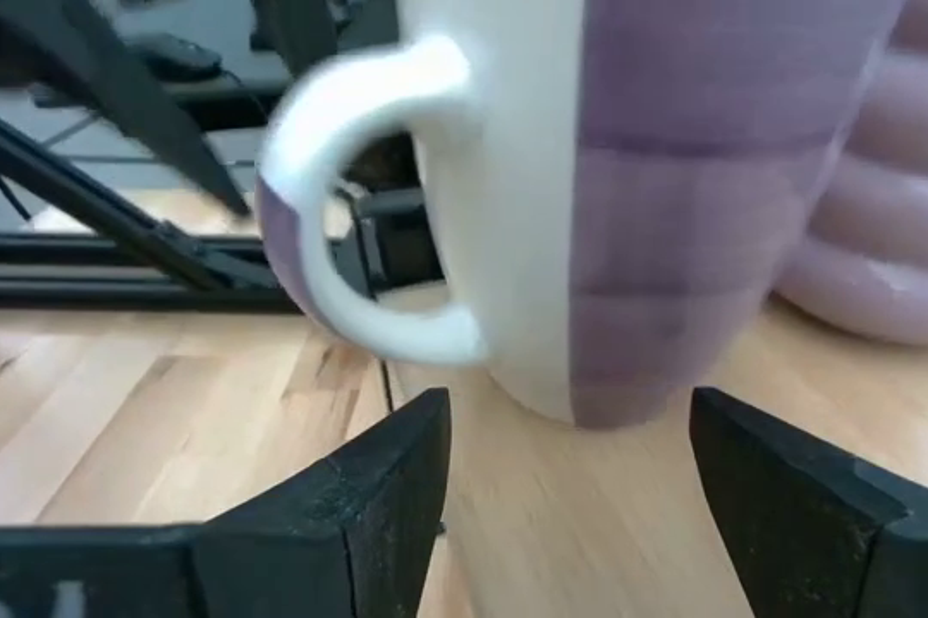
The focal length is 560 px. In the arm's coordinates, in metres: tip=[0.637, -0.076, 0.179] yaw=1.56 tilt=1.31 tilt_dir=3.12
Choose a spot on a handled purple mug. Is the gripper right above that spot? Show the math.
Handled purple mug: at (667, 206)
Spot straight below the gripper: (578, 405)
Offset right in the image: about 0.009 m
Offset up in the image: about -0.005 m (measured in the arm's xy plane; from this camera angle, the point appears above the landing spot)
Image right, in the arm's axes = (cos(yaw), sin(yaw)) = (cos(1.56), sin(1.56)) = (0.011, 1.000)
Image up, in the arm's axes = (-sin(yaw), cos(yaw)) = (-1.000, 0.011)
Move = offset right * image right + offset up * image up = 0.009 * (0.011, 1.000) + (-0.005) * (-1.000, 0.011) = (0.005, 0.009) m
Target = tip + move = (0.637, -0.076) + (0.005, 0.009) = (0.642, -0.067) m
Distance to move = sqrt(0.005^2 + 0.009^2) = 0.010 m
Lined up (within 0.02 m)? 0.010 < 0.02, so yes
